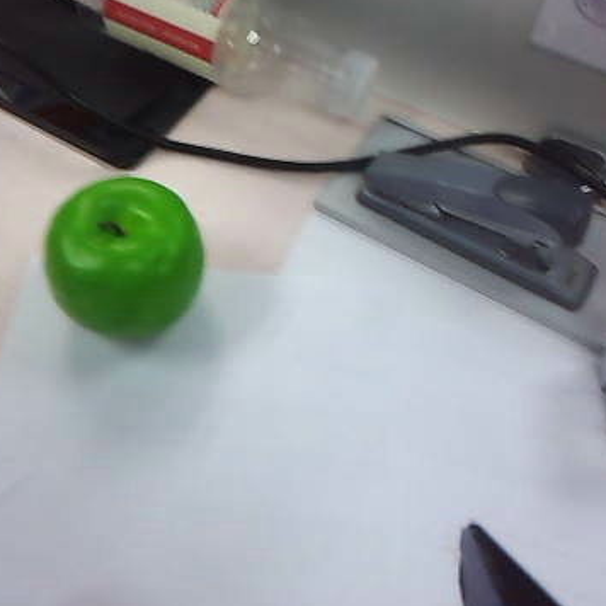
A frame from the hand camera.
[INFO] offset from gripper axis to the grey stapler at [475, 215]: right by 13.6 cm; down by 13.1 cm
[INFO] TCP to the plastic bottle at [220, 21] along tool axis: 41.6 cm
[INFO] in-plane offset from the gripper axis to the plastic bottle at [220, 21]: left by 0.5 cm; down by 5.8 cm
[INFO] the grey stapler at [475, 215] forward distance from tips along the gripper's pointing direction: 30.5 cm
